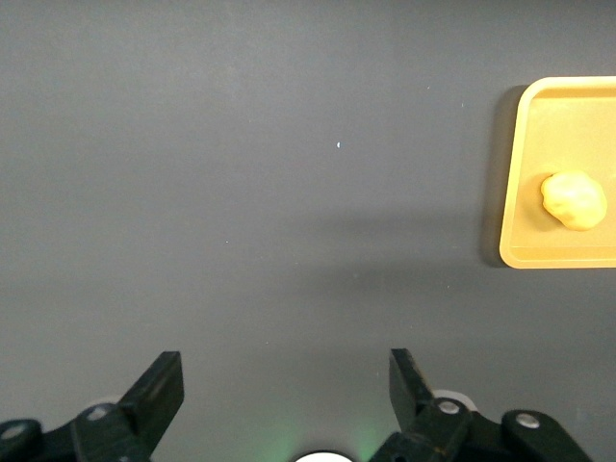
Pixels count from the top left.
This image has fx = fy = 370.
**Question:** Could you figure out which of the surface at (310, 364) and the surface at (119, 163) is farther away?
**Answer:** Probably the surface at (310, 364).

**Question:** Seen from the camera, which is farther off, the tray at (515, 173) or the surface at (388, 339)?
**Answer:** The surface at (388, 339) is the more distant one.

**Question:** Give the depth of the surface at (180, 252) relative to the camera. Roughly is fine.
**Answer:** It's 0.57 meters away.

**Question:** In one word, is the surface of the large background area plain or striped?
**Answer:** Plain

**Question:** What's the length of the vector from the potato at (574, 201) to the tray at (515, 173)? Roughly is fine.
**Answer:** I get 0.08 meters.

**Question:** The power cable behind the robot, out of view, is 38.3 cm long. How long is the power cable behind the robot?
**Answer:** 38.3 cm

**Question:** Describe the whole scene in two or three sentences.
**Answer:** A yellow tray with rounded corners sits at the right edge of a plain grey surface, holding a single lumpy yellow object. Two black gripper fingers with metal screws reach in from the bottom of the view. The rest of the surface is mostly empty apart from a few tiny specks.

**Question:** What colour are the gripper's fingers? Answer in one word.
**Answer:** Black

